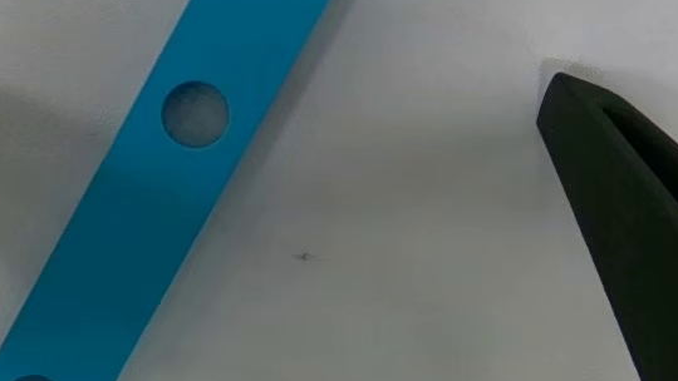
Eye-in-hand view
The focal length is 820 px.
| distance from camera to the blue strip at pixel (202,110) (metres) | 0.124 |
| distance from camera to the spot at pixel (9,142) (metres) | 0.123 |
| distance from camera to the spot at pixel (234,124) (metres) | 0.120 |
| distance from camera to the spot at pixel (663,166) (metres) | 0.112 |
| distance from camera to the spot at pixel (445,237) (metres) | 0.139 |
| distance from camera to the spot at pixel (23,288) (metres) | 0.126 |
